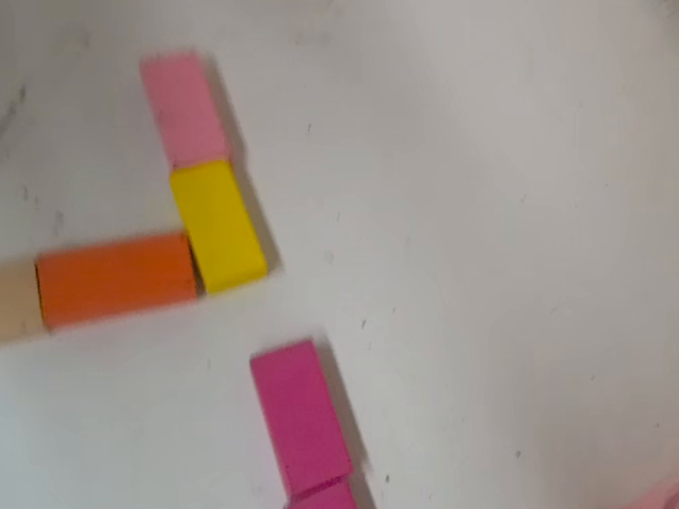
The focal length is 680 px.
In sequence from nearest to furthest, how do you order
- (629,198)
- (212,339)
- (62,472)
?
(62,472)
(212,339)
(629,198)

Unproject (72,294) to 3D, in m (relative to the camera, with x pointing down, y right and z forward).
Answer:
(0.017, -0.117, 0.330)

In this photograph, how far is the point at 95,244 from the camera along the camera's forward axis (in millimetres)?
347

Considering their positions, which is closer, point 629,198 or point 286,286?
point 286,286

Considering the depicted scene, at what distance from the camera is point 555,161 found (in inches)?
16.08

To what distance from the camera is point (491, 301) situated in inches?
14.31

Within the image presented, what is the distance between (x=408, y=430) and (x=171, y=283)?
131 mm

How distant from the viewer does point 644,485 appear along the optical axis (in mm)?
333

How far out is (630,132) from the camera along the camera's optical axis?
1.404 ft

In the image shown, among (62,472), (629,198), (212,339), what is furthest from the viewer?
(629,198)

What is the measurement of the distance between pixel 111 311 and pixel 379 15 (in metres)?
0.23

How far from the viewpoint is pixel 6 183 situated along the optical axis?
352 millimetres

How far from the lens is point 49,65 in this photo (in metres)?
0.38

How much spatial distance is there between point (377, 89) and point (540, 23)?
136 mm

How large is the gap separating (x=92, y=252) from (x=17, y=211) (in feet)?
0.13

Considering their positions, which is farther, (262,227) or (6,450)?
(262,227)

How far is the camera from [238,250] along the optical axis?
0.35 m

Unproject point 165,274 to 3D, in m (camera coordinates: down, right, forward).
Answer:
(0.009, -0.078, 0.338)

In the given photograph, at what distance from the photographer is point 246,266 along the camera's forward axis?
0.34m

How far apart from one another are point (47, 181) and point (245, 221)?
95mm

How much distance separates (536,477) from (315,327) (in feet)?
0.43

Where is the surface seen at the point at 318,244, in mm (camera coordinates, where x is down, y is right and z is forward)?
(-5, -8, 363)
